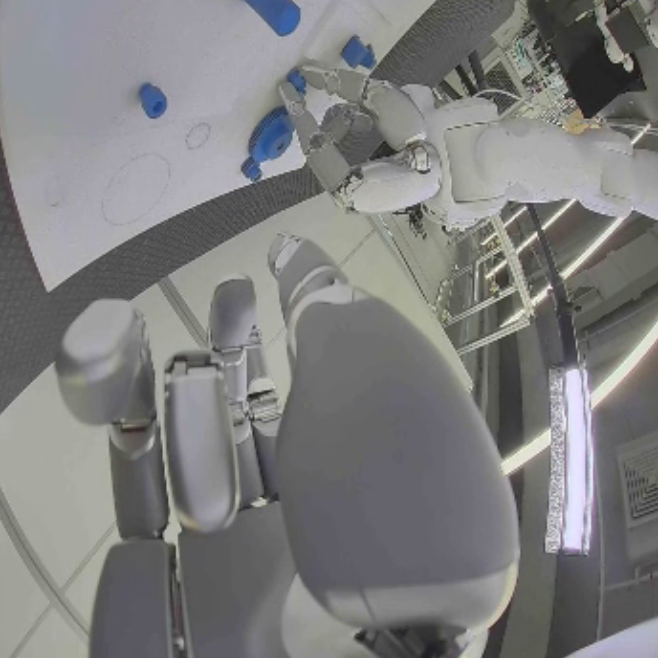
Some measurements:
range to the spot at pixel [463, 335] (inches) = 95
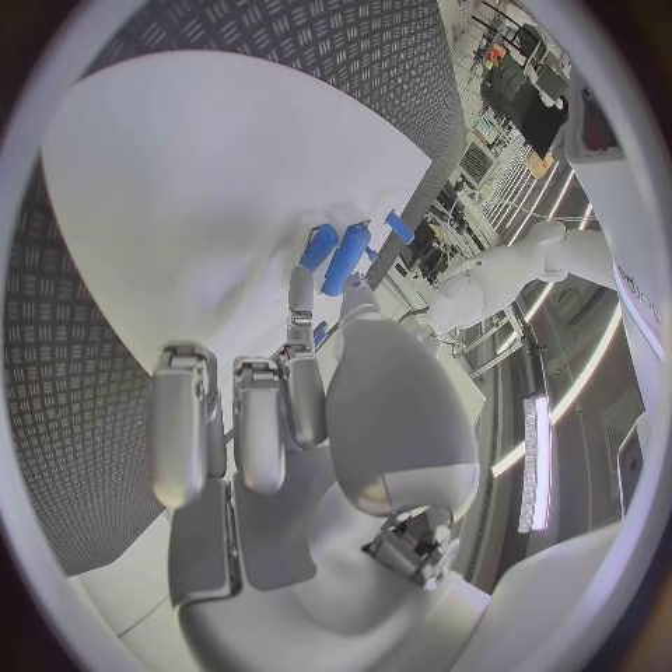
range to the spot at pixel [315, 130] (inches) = 3
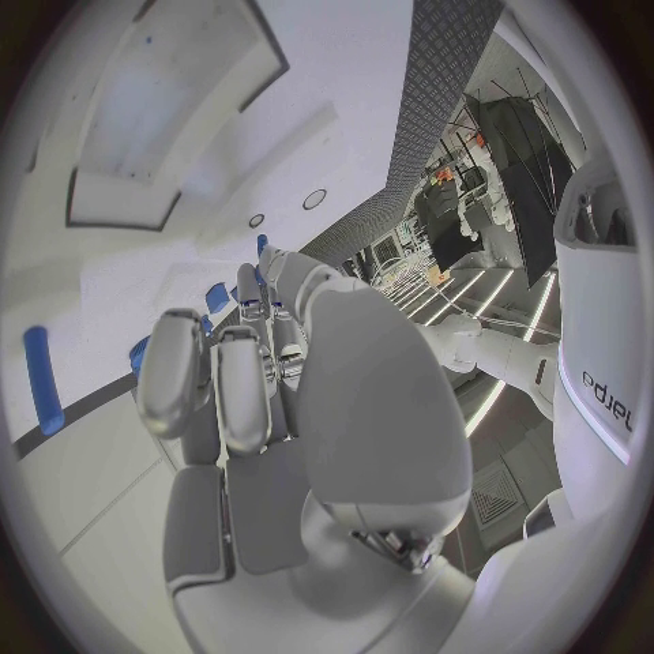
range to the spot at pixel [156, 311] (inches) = 5
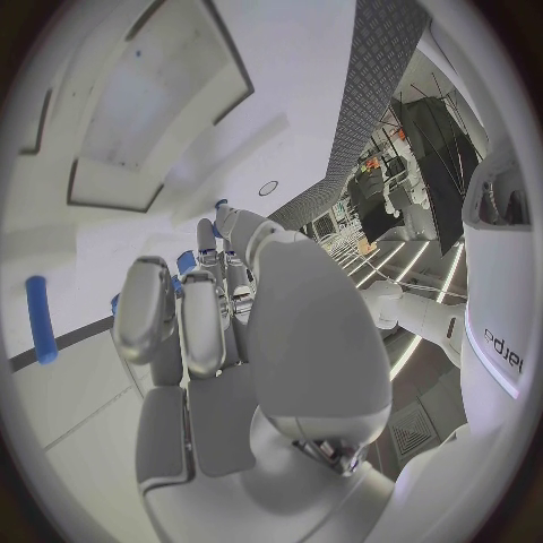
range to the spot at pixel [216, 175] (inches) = 4
